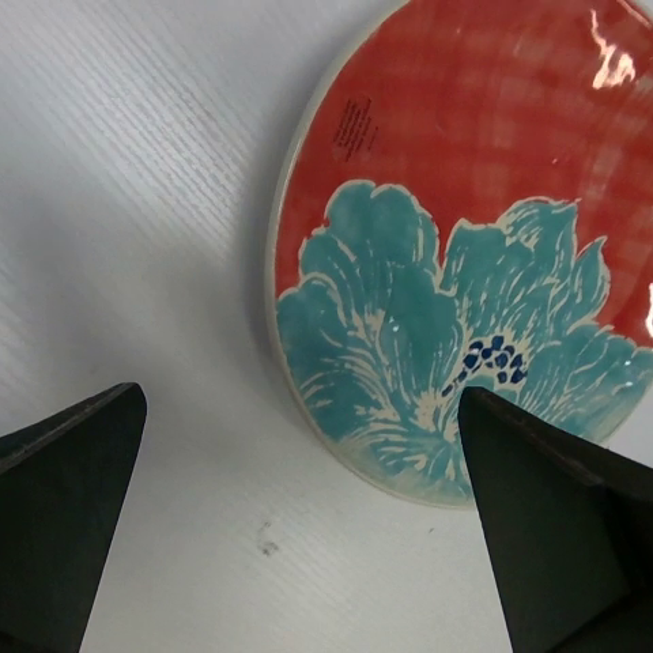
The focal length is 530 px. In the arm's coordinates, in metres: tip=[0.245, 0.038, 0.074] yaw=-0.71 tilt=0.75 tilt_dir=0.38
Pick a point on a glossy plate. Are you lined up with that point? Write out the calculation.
Glossy plate: pixel (487, 221)
Spot straight below the gripper: (244, 346)
Gap right in the image ~ 0.101 m
Gap up in the image ~ 0.046 m
Image right, in the arm's axes = (cos(yaw), sin(yaw)) = (cos(-0.71), sin(-0.71)) = (0.758, -0.652)
Image up, in the arm's axes = (-sin(yaw), cos(yaw)) = (0.652, 0.758)
Move = gap right * image right + gap up * image up = 0.101 * (0.758, -0.652) + 0.046 * (0.652, 0.758) = (0.107, -0.031) m
Goal = tip + move = (0.245, 0.038) + (0.107, -0.031) = (0.352, 0.007) m
Length of the move = sqrt(0.107**2 + (-0.031)**2) = 0.111 m
Lined up (within 0.02 m)? 0.111 >= 0.02, so no
